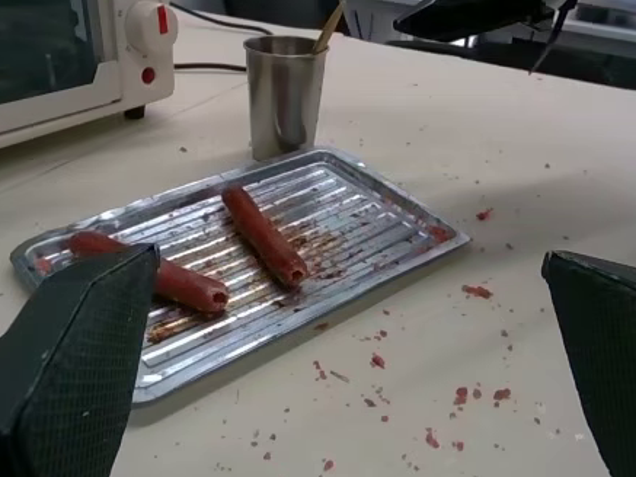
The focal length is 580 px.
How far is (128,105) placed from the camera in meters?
0.423

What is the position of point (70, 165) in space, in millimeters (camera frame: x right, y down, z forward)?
(-172, -51, 395)

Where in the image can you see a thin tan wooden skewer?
(326, 26)

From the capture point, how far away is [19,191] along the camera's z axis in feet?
1.181

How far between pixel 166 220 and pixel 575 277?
272 mm

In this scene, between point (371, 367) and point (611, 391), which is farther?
point (371, 367)

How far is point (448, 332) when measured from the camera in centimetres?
27.1

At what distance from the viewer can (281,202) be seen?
14.31 inches

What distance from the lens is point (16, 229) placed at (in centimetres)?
32.0

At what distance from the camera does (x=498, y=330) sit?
27.5 centimetres

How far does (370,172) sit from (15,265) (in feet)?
0.753

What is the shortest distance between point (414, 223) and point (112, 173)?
204 millimetres

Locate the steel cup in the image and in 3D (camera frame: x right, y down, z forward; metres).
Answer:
(285, 98), at (-0.023, -0.099, 0.404)

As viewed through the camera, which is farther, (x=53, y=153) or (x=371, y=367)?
(x=53, y=153)

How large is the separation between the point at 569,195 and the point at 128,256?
390 mm

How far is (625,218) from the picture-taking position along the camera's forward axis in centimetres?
39.1

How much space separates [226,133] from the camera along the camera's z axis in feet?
1.539

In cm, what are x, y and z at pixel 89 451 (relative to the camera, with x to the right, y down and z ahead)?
(-2.9, 2.7, 7.2)

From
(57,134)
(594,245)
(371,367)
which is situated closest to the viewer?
(371,367)
